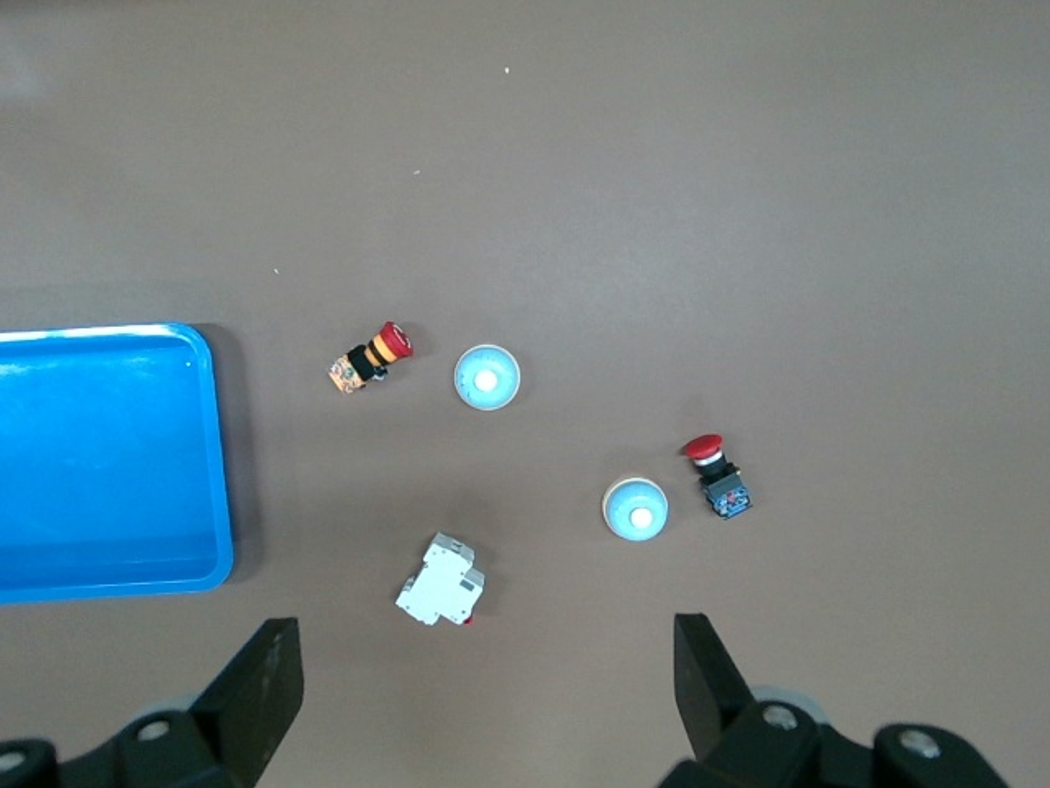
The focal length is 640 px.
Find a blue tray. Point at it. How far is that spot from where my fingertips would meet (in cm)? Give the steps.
Where the fingertips would meet: pixel (486, 627), depth: about 16.4 cm
Blue tray: pixel (115, 509), depth: about 63.9 cm
Forward = object depth - fingertip depth = 63.9 - 16.4 = 47.5 cm
Right of the fingertips: about -40.9 cm
Down from the fingertips: about 5.5 cm
Straight-line distance = sqrt(forward^2 + right^2 + down^2) = sqrt(47.5^2 + (-40.9)^2 + 5.5^2) = 62.9 cm
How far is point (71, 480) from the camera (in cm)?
63.5
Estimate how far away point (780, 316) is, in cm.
62.7
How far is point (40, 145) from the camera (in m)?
0.60
